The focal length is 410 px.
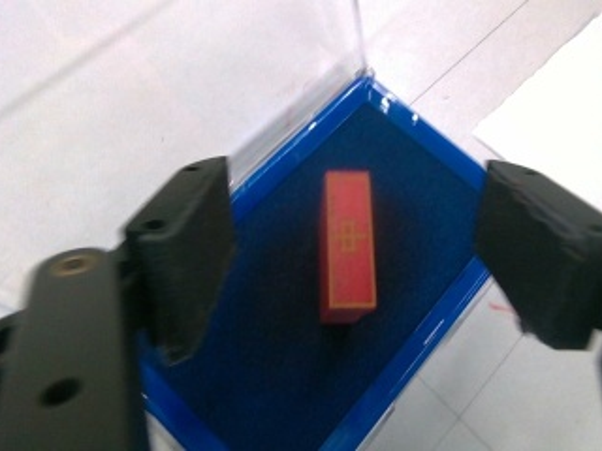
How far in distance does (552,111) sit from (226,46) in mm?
144

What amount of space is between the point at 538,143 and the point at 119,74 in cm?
17.6

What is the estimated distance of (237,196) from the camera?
138 millimetres

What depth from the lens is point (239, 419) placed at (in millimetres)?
119

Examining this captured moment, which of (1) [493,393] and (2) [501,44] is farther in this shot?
(2) [501,44]

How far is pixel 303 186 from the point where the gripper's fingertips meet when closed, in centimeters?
3.8

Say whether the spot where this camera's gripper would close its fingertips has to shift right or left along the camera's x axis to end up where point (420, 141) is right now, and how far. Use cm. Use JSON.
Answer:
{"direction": "right", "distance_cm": 3.2}

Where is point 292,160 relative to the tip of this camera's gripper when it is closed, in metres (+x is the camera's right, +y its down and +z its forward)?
(-0.015, -0.018, 0.037)

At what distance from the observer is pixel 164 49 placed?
0.577 feet

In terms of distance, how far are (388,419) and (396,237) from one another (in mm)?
60

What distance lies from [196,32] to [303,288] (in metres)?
0.12

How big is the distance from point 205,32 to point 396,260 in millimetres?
128

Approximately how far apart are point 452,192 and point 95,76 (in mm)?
149

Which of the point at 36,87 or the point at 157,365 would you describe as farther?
the point at 36,87

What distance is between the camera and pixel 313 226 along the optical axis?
13.8 cm

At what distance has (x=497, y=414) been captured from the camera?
132 mm

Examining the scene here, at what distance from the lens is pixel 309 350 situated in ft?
0.41

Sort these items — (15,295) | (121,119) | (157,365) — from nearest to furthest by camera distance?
(157,365), (15,295), (121,119)

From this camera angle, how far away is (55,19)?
0.588 ft

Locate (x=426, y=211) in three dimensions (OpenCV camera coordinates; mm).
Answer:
(44, -5, 140)

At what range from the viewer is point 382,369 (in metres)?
0.12

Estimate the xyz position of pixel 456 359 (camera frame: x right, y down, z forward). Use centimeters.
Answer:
(5.4, 4.7, 13.8)

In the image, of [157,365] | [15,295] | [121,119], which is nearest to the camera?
[157,365]

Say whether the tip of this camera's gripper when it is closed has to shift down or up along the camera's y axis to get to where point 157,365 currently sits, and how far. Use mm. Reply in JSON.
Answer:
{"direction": "down", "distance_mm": 46}

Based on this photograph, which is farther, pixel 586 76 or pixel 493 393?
pixel 586 76

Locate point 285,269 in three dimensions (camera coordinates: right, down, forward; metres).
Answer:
(-0.005, 0.014, 0.133)

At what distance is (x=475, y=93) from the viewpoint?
17.2cm
